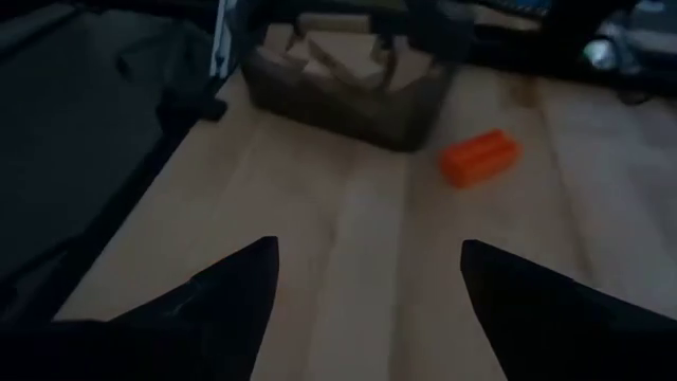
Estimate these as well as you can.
The estimated width of the small orange block at <478, 158> is 36 millimeters.
The camera sees the wooden block at <313, 21> at a depth of 356 millimeters.
distance from the small orange block at <478, 158> to the wooden block at <313, 21> is roughly 219 millimeters
The small orange block at <478, 158> has a depth from the camera of 282 millimeters.
